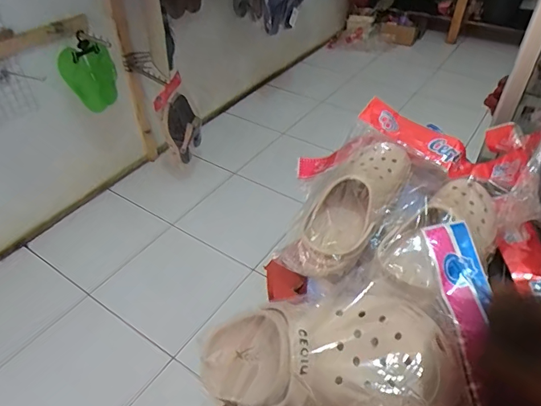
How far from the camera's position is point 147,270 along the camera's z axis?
1518 millimetres

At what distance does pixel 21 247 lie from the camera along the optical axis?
1659 mm

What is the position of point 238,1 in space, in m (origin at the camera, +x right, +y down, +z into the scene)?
(-0.144, -0.920, 1.895)

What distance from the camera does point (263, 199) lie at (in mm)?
1971

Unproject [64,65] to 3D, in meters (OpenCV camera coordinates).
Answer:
(-0.660, -0.439, 1.325)

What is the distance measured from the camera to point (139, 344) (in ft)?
4.819

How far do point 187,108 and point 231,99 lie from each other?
751 millimetres

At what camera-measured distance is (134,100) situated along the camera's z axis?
67.61 inches

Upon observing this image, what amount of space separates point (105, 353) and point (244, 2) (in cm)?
159.5

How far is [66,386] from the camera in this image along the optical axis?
139.0 cm

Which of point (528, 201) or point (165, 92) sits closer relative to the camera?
point (528, 201)

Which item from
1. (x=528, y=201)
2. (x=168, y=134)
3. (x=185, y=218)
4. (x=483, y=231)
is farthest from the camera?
(x=185, y=218)

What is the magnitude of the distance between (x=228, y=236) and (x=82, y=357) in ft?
2.580

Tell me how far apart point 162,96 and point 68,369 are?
101.3cm

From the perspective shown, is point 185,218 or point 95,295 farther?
point 185,218

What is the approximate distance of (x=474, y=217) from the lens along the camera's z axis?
543 millimetres

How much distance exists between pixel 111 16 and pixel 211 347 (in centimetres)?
142.3

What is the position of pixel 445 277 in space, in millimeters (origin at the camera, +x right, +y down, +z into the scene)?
(147, 63, 352)

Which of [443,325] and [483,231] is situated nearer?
[443,325]

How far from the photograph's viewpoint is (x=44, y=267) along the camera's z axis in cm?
171.6

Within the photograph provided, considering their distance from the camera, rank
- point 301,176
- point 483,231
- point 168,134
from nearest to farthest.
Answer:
1. point 483,231
2. point 301,176
3. point 168,134

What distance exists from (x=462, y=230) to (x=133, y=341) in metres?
1.357

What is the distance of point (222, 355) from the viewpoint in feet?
1.383
